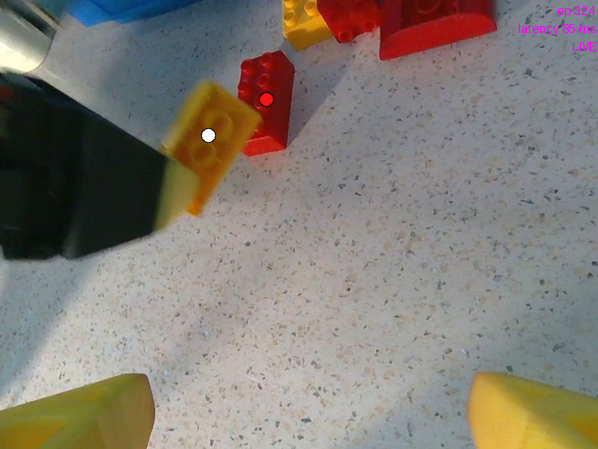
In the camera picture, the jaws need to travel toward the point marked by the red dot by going up.
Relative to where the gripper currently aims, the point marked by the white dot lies 5 cm to the left and 3 cm up.
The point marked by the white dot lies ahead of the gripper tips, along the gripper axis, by 13 cm.
